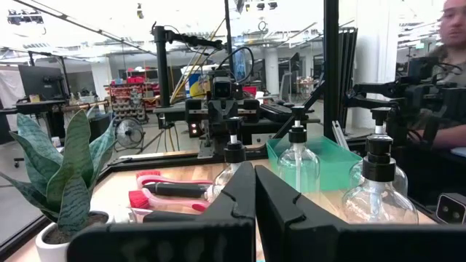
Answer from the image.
- how far from the black pump cap at (381, 112) are the gripper tips right now
(Unit: inches) Just the number.
= 11.0
